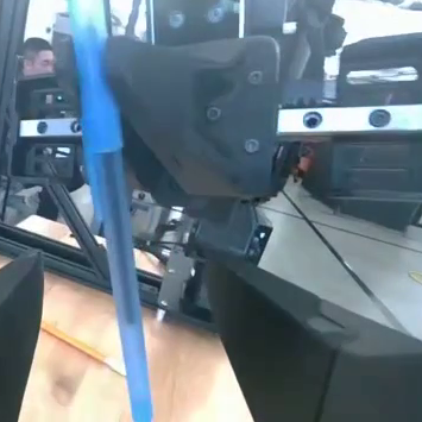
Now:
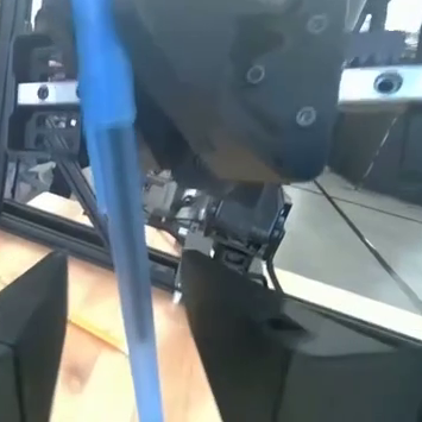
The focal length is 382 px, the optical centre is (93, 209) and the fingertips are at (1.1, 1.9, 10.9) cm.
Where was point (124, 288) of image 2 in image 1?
[117, 288]
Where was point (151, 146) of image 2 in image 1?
[136, 171]
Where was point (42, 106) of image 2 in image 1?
[40, 138]
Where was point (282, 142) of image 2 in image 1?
[236, 165]
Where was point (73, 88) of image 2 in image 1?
[68, 124]
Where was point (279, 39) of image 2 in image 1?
[231, 86]
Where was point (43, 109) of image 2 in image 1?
[41, 141]
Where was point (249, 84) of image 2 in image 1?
[208, 121]
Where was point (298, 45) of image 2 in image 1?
[244, 91]
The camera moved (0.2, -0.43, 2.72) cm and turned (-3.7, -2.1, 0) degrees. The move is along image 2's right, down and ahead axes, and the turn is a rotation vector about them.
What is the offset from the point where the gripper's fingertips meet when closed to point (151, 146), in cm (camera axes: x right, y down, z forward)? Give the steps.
In image 1: (136, 171)
Lens distortion: small
Corrected for the turn = (136, 171) rotated by (3.7, 2.1, 0) degrees = (151, 146)
Disparity in x = 151 - 151 = 0 px, too small to triangulate
Depth by eye ≈ 12.8 cm
Right of the camera = (x - centre x) * depth / focal length = (151 - 93) * 12.8 / 382 = 1.9 cm
Down from the camera = (y - centre y) * depth / focal length = (146 - 209) * 12.8 / 382 = -2.1 cm
From the fingertips = (right, down, depth) - fingertips = (1.9, -2.1, 12.8) - (1.1, 1.9, 10.9) = (0.8, -4.0, 1.9) cm
If I closed now, would that point be between the fingertips? no
